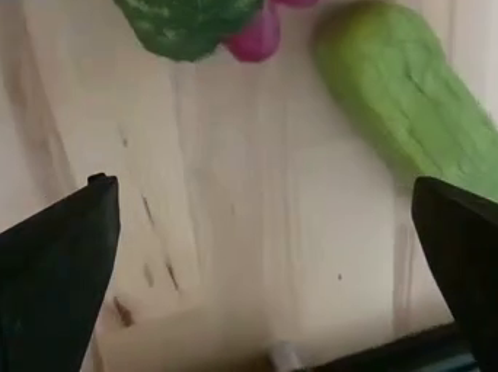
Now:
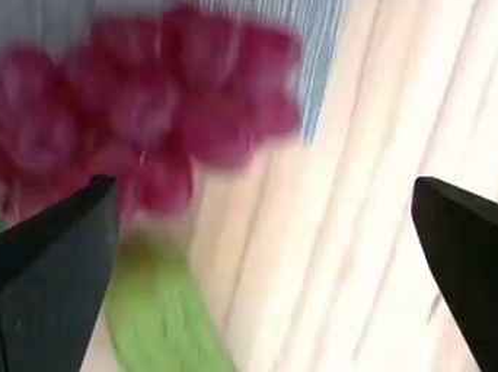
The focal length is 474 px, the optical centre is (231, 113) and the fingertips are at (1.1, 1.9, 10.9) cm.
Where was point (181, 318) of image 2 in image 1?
[421, 55]
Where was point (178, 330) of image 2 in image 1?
[421, 66]
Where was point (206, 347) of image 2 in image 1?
[447, 79]
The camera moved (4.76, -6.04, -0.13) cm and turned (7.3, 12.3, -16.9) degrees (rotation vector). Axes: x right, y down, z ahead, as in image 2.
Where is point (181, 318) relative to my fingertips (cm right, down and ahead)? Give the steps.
Match in image 1: (421, 55)
Lens distortion: small
Corrected for the turn = (421, 55) rotated by (-7.3, -12.3, 16.9) degrees = (311, 156)
Parallax in y = 156 - 318 = -162 px
Pixels from centre = 156 - 113 = 43 px
Depth = (focal length * move down - pixels from centre * move ahead) / parallax = (474 * (-6.04) - 43 * (-0.13)) / (-162) = (-2862.96 - (-5.59)) / (-162) = -2857.37 / (-162) = 17.6 cm
Right of the camera = (x - centre x) * depth / focal length = (181 - 231) * 17.6 / 474 = -1.9 cm
Down from the camera = (y - centre y) * depth / focal length = (318 - 113) * 17.6 / 474 = 7.6 cm
Offset = (right, down, depth) - fingertips = (-1.9, 7.6, 17.6) - (1.1, 1.9, 10.9) = (-3.0, 5.7, 6.7) cm
Is that point where the fingertips would close? no
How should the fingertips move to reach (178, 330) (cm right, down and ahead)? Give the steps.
Match in image 1: (421, 66)
Lens distortion: small
Corrected for the turn = (421, 66) rotated by (-7.3, -12.3, 16.9) degrees = (309, 166)
Parallax in y = 166 - 330 = -164 px
Pixels from centre = 166 - 113 = 53 px
Depth = (focal length * move down - pixels from centre * move ahead) / parallax = (474 * (-6.04) - 53 * (-0.13)) / (-164) = (-2862.96 - (-6.89)) / (-164) = -2856.07 / (-164) = 17.4 cm
Right of the camera = (x - centre x) * depth / focal length = (178 - 231) * 17.4 / 474 = -1.9 cm
Down from the camera = (y - centre y) * depth / focal length = (330 - 113) * 17.4 / 474 = 8.0 cm
Offset = (right, down, depth) - fingertips = (-1.9, 8.0, 17.4) - (1.1, 1.9, 10.9) = (-3.0, 6.1, 6.5) cm
Is that point where the fingertips would close? no
